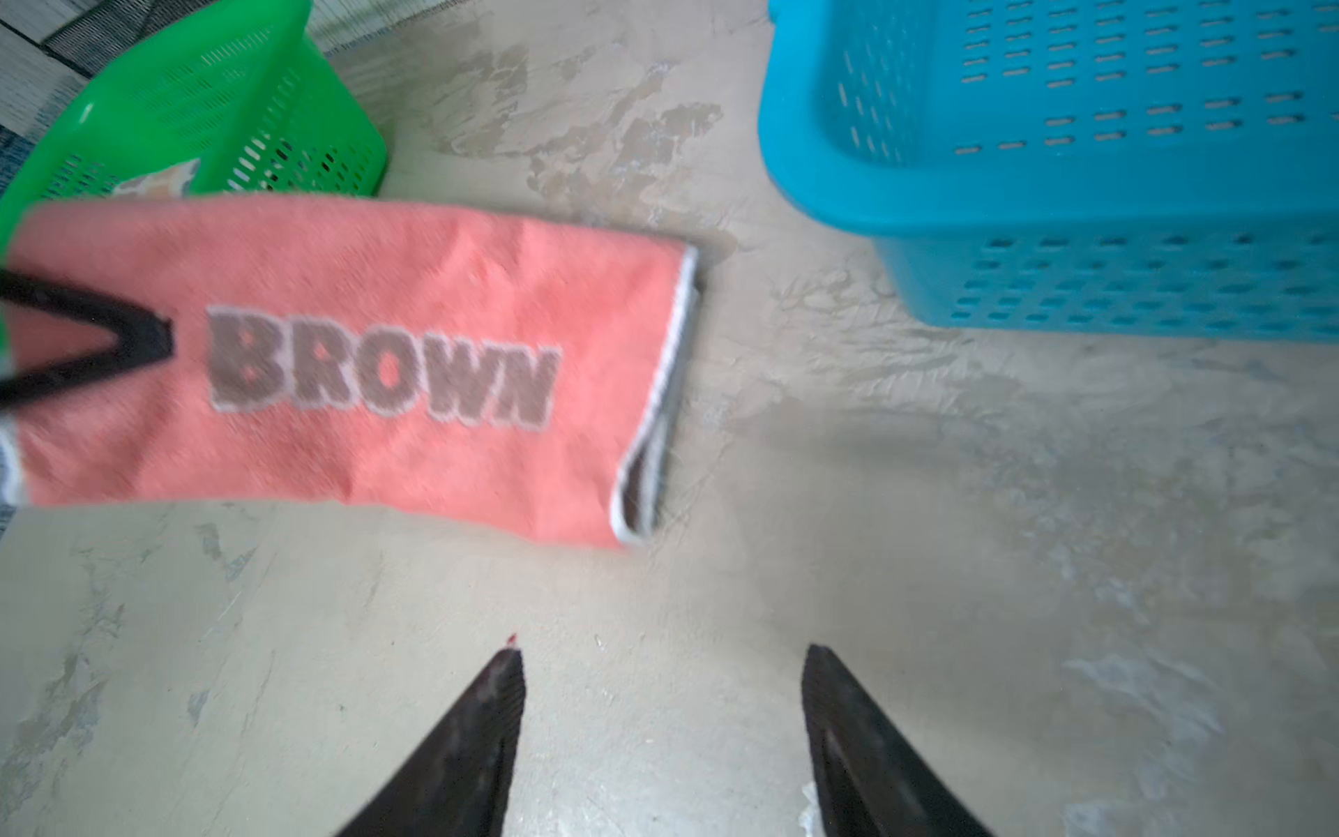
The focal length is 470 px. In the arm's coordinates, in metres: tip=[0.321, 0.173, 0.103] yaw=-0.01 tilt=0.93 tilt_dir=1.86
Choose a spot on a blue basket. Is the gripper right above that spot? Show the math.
Blue basket: at (1123, 204)
Spot straight below the gripper: (748, 657)
Gap right in the image: about 0.088 m
Gap up in the image: about 0.067 m
Image right, in the arm's axes = (cos(yaw), sin(yaw)) = (cos(-0.01), sin(-0.01)) = (1.000, -0.010)
Image up, in the arm's axes = (-sin(yaw), cos(yaw)) = (0.010, 1.000)
Move = gap right * image right + gap up * image up = 0.088 * (1.000, -0.010) + 0.067 * (0.010, 1.000) = (0.089, 0.066) m
Target = tip + move = (0.321, 0.173) + (0.089, 0.066) = (0.410, 0.239) m
Length of the move = sqrt(0.089^2 + 0.066^2) = 0.111 m
Lined up (within 0.02 m)? 0.111 >= 0.02, so no
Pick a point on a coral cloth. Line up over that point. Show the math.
Coral cloth: at (420, 358)
Spot straight below the gripper: (748, 657)
Gap right in the image: about -0.134 m
Gap up in the image: about 0.119 m
Image right, in the arm's axes = (cos(yaw), sin(yaw)) = (cos(-0.01), sin(-0.01)) = (1.000, -0.010)
Image up, in the arm's axes = (-sin(yaw), cos(yaw)) = (0.010, 1.000)
Move = gap right * image right + gap up * image up = -0.134 * (1.000, -0.010) + 0.119 * (0.010, 1.000) = (-0.133, 0.120) m
Target = tip + move = (0.321, 0.173) + (-0.133, 0.120) = (0.188, 0.293) m
Length of the move = sqrt((-0.133)^2 + 0.120^2) = 0.179 m
Lined up to begin with (within 0.02 m)? 0.179 >= 0.02, so no
